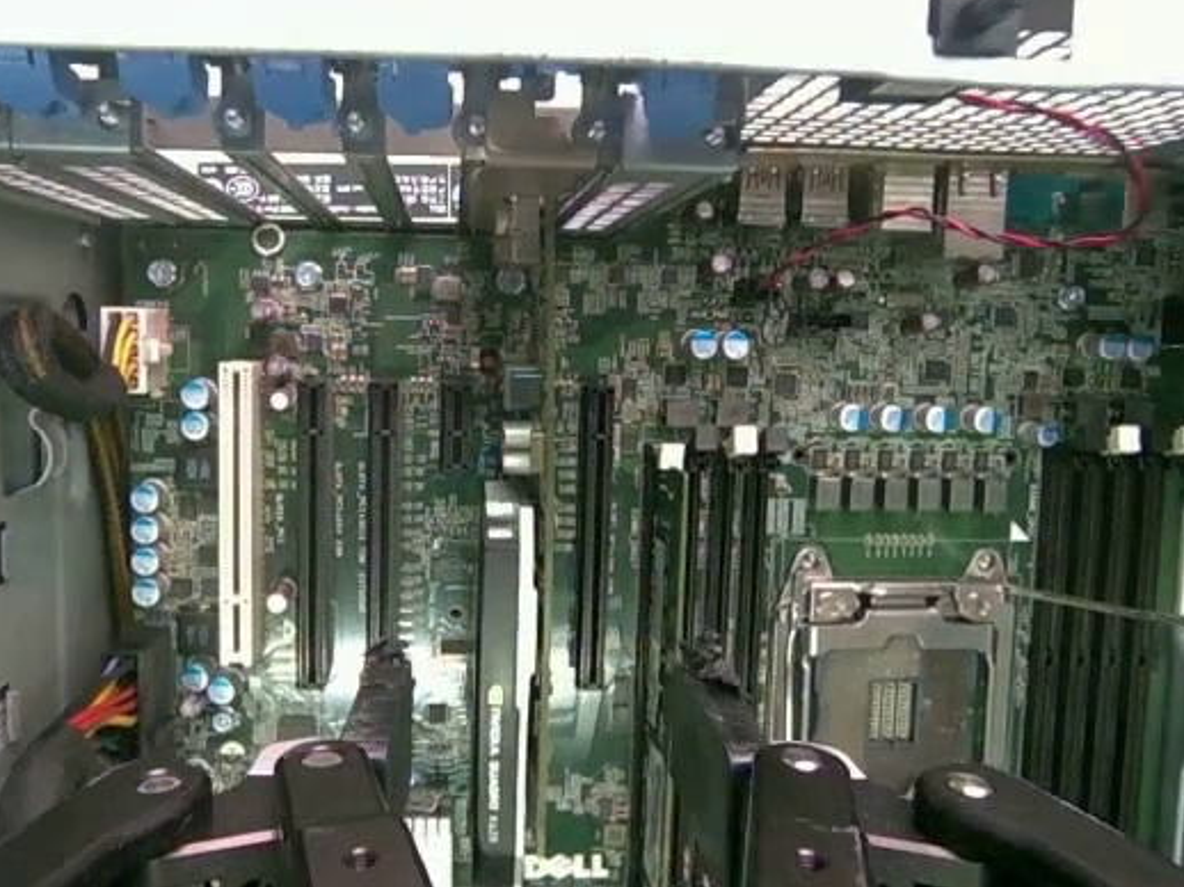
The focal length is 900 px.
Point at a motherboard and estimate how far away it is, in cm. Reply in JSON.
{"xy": [581, 472], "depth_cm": 26.6}
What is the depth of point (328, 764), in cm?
10.1
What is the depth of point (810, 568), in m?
0.273
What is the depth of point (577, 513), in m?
0.268
